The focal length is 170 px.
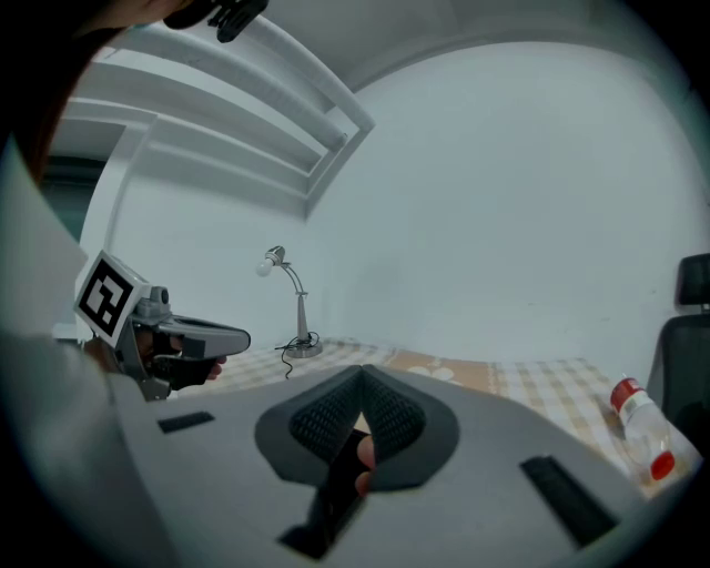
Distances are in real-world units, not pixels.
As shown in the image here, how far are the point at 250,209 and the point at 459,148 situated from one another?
978 mm

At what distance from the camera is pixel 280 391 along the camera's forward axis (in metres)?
0.061

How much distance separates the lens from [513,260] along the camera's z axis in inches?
15.80

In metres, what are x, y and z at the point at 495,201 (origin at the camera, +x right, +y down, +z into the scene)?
(0.446, -0.269, 0.426)

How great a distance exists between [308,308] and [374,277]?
46.1 cm

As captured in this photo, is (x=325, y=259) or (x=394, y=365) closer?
(x=394, y=365)

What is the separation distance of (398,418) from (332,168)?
1120 mm

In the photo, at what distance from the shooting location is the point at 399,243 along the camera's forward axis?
2.051 feet

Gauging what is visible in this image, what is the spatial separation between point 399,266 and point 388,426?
1.935ft

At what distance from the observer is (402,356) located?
55.9 cm

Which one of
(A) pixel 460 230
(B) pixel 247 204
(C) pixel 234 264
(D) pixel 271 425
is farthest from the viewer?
(B) pixel 247 204

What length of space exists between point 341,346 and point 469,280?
561 millimetres

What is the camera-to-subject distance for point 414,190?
592 mm

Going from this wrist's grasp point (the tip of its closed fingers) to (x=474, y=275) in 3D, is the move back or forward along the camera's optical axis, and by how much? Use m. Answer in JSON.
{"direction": "forward", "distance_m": 0.365}

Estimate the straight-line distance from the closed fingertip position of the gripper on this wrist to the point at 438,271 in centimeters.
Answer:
52.2

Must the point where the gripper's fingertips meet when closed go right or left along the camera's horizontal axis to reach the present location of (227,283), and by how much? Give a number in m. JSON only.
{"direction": "left", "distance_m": 0.572}

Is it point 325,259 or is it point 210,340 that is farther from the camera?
point 325,259

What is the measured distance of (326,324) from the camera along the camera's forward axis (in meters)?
0.842

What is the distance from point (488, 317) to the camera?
44.0cm

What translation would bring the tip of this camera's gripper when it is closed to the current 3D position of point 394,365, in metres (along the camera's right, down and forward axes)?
(0.118, 0.211, 0.390)

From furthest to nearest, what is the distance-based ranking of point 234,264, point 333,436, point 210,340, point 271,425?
point 234,264
point 210,340
point 333,436
point 271,425

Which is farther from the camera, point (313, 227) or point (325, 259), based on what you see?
point (313, 227)

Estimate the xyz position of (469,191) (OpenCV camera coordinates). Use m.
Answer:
(0.381, -0.318, 0.472)

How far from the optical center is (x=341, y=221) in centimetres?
80.8

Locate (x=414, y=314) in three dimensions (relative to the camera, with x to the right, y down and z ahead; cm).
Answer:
(19.9, 11.5, 58.5)

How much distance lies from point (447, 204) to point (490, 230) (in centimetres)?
17.3

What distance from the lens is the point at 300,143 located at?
821 mm
